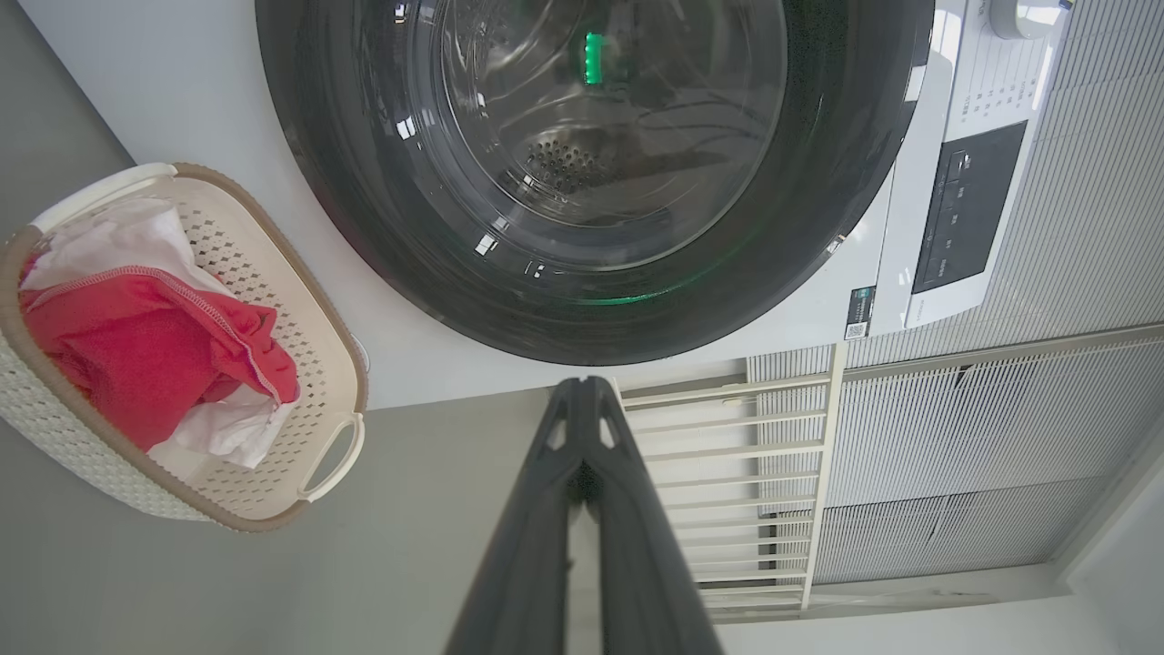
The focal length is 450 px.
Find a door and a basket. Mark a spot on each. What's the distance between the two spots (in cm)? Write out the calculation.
Door: at (818, 227), depth: about 36.4 cm
Basket: at (336, 364), depth: about 49.3 cm
Gap in the image plane: about 48.7 cm
Depth gap = 49.3 - 36.4 = 12.9 cm
Total distance = sqrt(gap in the image plane^2 + depth gap^2) = sqrt(48.7^2 + 12.9^2) = 50.4 cm
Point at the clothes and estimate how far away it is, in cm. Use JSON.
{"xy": [137, 356], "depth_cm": 32.2}
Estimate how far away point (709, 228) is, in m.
0.40
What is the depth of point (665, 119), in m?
0.38
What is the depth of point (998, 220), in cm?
39.7
